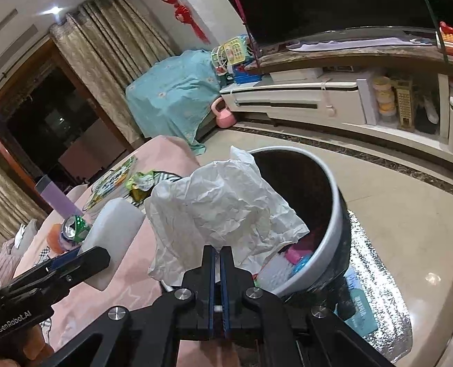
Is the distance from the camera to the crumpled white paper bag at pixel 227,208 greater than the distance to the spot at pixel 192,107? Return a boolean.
false
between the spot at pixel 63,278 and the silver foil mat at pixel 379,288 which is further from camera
The silver foil mat at pixel 379,288, by depth.
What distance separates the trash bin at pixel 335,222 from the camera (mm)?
It's 141 millimeters away.
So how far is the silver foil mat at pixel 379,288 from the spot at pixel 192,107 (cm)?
It's about 166.1 centimeters.
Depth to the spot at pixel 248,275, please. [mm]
Somewhere near 94 millimeters.
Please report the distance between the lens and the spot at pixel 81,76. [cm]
Approximately 178.3 centimeters.
